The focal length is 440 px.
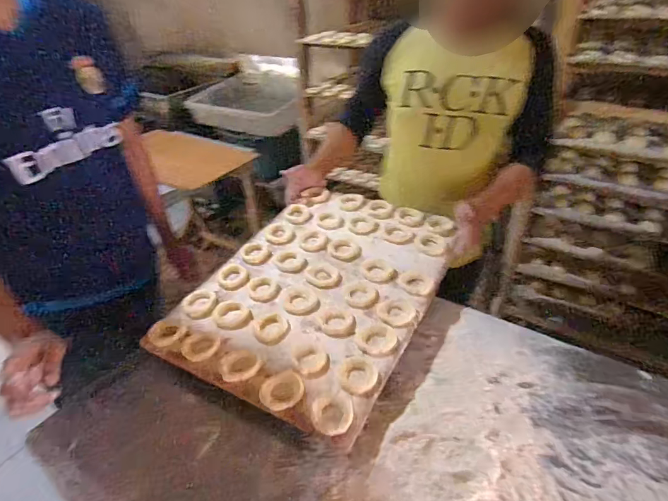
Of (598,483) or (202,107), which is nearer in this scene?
(598,483)

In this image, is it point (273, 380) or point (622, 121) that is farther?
point (622, 121)

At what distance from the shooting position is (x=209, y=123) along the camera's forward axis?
233.5cm

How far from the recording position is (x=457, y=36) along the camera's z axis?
93.7cm

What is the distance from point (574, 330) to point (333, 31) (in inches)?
59.82

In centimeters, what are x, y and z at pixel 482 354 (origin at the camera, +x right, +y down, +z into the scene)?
(25.4, 17.9, 75.1)

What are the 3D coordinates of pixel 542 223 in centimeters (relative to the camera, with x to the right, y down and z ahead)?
(78.8, -10.4, 166.4)

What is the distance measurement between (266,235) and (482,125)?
56.6 centimetres

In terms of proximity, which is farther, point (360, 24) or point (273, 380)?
point (360, 24)

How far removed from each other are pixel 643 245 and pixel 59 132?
170.4cm

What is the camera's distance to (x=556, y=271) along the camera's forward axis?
5.546 ft

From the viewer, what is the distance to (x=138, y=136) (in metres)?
1.074

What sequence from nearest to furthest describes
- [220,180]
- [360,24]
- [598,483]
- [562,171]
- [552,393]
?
1. [598,483]
2. [552,393]
3. [562,171]
4. [360,24]
5. [220,180]

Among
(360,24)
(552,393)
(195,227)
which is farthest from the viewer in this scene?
(195,227)

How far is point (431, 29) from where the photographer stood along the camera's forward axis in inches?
37.31

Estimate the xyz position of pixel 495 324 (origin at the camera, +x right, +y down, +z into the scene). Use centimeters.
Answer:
(29.0, 13.3, 78.8)

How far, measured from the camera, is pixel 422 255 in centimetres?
89.0

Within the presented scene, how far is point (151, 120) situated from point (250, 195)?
70.7 cm

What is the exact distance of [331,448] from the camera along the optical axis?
24.66 inches

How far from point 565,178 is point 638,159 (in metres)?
0.226

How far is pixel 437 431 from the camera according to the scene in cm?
64.1

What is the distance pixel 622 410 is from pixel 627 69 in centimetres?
112.7

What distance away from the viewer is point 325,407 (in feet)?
2.129
